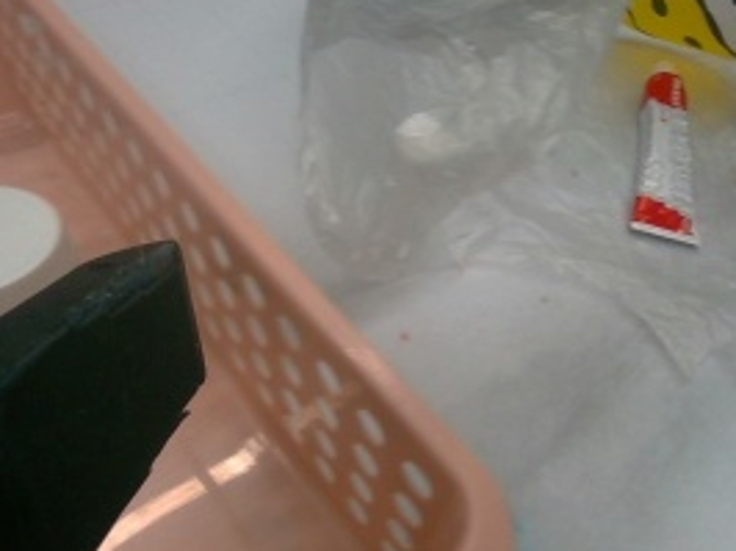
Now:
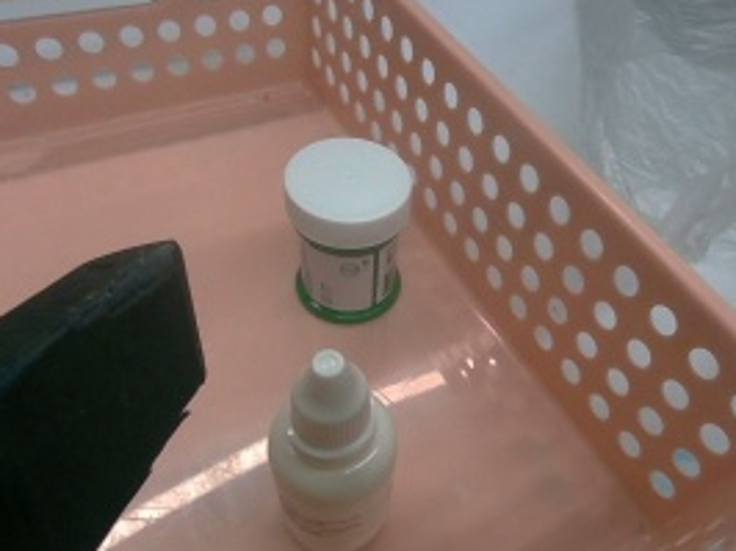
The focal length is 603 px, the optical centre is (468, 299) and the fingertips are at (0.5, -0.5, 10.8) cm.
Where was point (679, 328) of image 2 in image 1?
[342, 387]
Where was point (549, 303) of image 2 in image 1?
[254, 358]
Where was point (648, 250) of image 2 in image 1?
[294, 298]
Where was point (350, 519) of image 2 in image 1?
out of view
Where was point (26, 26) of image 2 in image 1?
out of view
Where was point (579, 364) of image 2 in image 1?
[295, 421]
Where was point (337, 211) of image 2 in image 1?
out of view
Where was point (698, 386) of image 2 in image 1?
[377, 451]
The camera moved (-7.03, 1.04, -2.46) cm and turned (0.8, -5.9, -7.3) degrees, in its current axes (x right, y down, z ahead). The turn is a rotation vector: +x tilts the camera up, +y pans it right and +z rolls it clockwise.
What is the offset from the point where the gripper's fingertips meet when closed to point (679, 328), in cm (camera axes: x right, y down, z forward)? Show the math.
Match in image 1: (342, 387)
Lens distortion: small
Without the rotation = (342, 387) rotated by (-0.8, 5.9, 7.3) degrees = (395, 381)
Shift in x = 395 - 679 = -284 px
Pixels from centre = 395 - 468 = -73 px
Depth = (focal length * move right - pixels from centre * move ahead) / shift = (603 * (-7.03) - (-73) * (-2.46)) / (-284) = (-4239.09 - 179.58) / (-284) = -4418.67 / (-284) = 15.6 cm
Right of the camera = (x - centre x) * depth / focal length = (679 - 468) * 15.6 / 603 = 5.5 cm
Down from the camera = (y - centre y) * depth / focal length = (328 - 299) * 15.6 / 603 = 0.8 cm
From the fingertips = (right, down, depth) - fingertips = (5.5, 0.8, 15.6) - (0.5, -0.5, 10.8) = (5.0, 1.3, 4.8) cm
Would closing now pinch that exact spot? no
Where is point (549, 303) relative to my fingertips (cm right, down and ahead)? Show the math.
Match in image 1: (254, 358)
Lens distortion: small
Without the rotation = (254, 358) rotated by (-0.8, 5.9, 7.3) degrees = (315, 342)
Shift in x = 315 - 549 = -234 px
Pixels from centre = 315 - 468 = -153 px
Depth = (focal length * move right - pixels from centre * move ahead) / shift = (603 * (-7.03) - (-153) * (-2.46)) / (-234) = (-4239.09 - 376.38) / (-234) = -4615.47 / (-234) = 19.7 cm
Right of the camera = (x - centre x) * depth / focal length = (549 - 468) * 19.7 / 603 = 2.6 cm
Down from the camera = (y - centre y) * depth / focal length = (303 - 299) * 19.7 / 603 = 0.1 cm
From the fingertips = (right, down, depth) - fingertips = (2.6, 0.1, 19.7) - (0.5, -0.5, 10.8) = (2.1, 0.6, 8.9) cm
Would closing now pinch that exact spot? no
